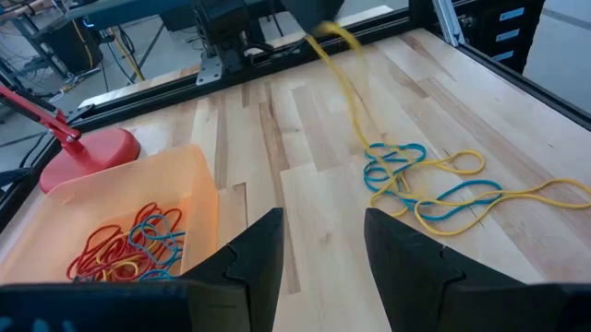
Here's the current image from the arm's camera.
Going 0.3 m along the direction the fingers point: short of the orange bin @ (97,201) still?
no

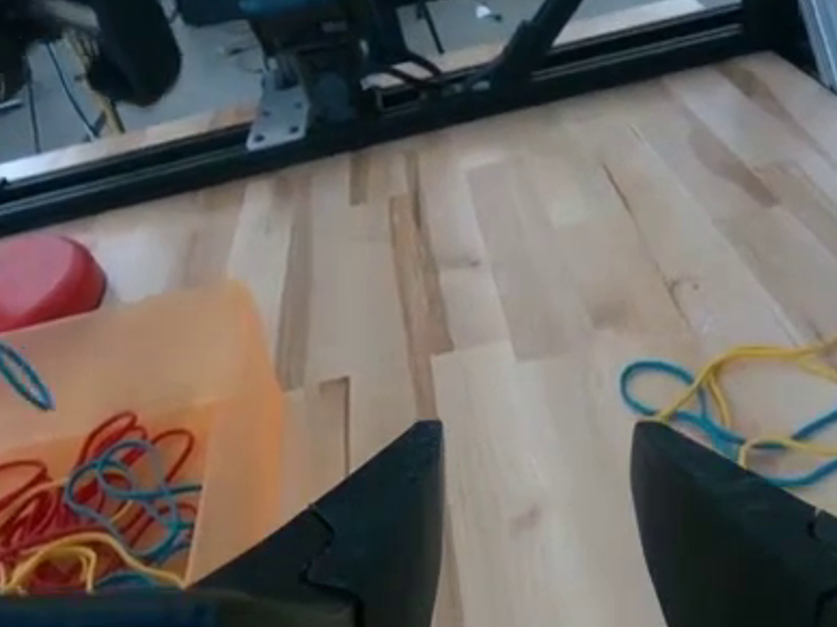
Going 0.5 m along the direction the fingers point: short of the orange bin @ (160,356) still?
no

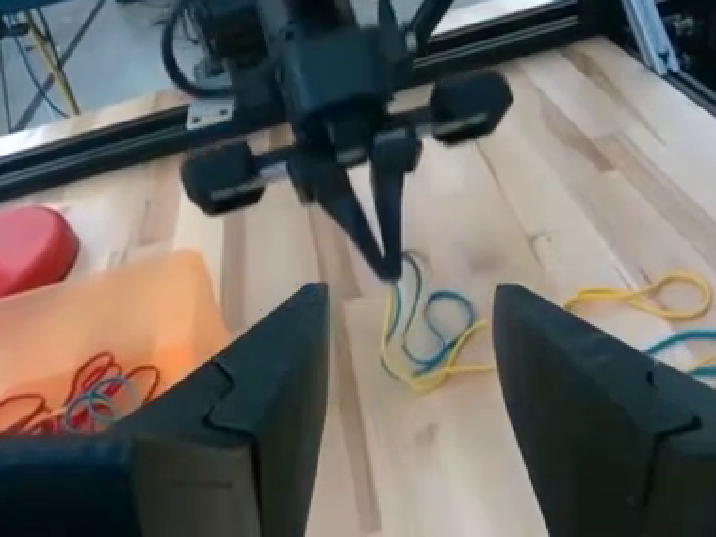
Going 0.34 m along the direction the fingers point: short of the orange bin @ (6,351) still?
no

